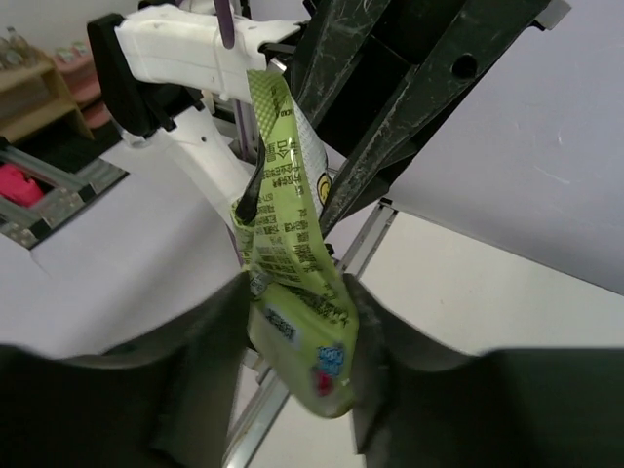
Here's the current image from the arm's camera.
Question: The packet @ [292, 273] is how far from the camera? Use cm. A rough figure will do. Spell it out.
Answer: twelve centimetres

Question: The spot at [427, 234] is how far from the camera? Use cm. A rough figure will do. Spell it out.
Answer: seventy-one centimetres

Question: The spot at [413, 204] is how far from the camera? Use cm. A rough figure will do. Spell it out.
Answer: seventy-eight centimetres

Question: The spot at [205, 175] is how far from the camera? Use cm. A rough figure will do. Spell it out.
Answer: forty-six centimetres

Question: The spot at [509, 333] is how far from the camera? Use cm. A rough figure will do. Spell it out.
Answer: fifty-eight centimetres

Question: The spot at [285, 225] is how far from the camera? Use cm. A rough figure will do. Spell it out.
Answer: twelve centimetres

